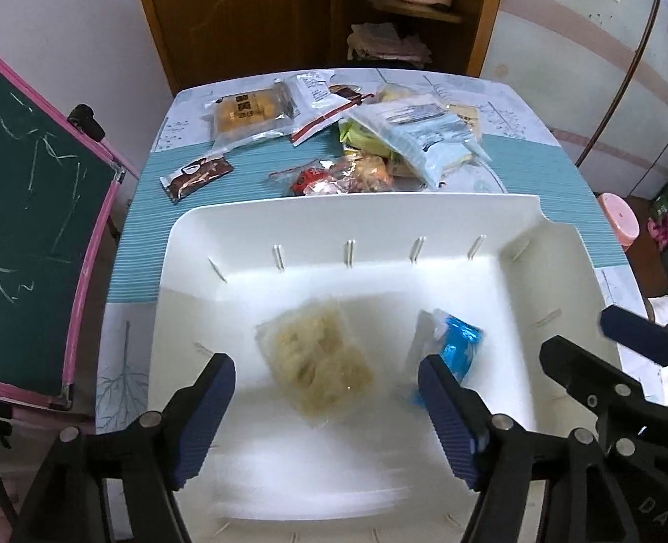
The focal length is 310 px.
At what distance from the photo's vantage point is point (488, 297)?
262mm

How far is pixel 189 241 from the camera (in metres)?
0.205

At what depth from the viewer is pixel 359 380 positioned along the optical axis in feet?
0.681

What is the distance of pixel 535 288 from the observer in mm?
251

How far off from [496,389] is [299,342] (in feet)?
0.561

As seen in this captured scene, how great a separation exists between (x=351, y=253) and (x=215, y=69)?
1.540 metres

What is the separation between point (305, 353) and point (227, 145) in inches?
10.16

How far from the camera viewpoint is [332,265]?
0.271 meters

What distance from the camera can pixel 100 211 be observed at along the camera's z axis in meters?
0.470

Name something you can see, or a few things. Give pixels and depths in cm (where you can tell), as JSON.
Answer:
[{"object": "brown packet", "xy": [194, 179], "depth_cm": 31.3}, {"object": "large white bin", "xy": [430, 211], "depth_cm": 22.1}, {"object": "pale blue bag", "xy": [420, 134], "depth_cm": 28.6}, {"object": "green chalkboard", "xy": [0, 201]}, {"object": "blue snack packet", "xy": [455, 346], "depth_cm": 21.8}, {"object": "yellow cracker pack", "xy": [249, 112], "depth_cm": 33.0}]

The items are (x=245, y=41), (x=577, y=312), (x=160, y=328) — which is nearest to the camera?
(x=160, y=328)

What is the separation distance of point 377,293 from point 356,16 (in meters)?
1.418

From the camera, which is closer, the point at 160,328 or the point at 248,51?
the point at 160,328

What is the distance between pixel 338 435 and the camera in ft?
0.681

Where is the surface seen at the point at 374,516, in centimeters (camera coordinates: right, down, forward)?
(3.3, 18.4, 17.6)

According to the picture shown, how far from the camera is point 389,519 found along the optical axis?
0.571 ft

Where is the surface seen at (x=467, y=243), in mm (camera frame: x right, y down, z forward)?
(121, -26, 260)

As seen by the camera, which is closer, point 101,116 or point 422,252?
point 422,252
